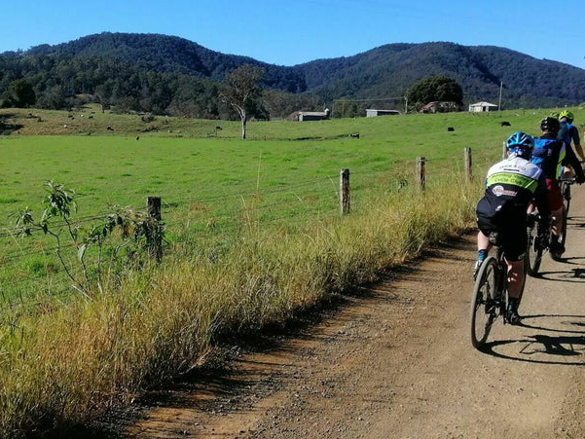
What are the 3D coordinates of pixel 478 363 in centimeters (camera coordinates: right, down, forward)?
(153, 120, 556)

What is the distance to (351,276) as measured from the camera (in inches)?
311

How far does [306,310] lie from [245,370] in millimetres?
1706

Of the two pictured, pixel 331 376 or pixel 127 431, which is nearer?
pixel 127 431

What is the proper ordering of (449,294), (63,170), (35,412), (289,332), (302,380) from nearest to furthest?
(35,412)
(302,380)
(289,332)
(449,294)
(63,170)

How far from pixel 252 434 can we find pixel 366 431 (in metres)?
0.74

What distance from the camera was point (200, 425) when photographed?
4292mm

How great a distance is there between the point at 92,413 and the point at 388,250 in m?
5.44

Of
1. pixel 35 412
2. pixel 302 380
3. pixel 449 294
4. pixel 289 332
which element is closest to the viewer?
pixel 35 412

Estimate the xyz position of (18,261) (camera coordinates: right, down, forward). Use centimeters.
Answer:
(-514, 79, 1154)

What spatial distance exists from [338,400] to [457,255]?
5514mm

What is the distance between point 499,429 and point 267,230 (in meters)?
5.49

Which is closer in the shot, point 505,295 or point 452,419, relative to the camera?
point 452,419

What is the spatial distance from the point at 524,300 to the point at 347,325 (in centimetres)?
228

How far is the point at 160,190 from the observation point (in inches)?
927

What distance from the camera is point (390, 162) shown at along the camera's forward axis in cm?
3304

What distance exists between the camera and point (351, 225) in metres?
9.19

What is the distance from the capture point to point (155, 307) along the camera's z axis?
529 cm

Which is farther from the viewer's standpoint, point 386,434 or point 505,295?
point 505,295

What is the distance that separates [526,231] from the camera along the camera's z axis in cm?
605

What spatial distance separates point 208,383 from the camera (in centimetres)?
499

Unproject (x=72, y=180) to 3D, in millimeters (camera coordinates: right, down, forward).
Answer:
(-10014, -1763, 28176)

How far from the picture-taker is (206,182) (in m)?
26.3
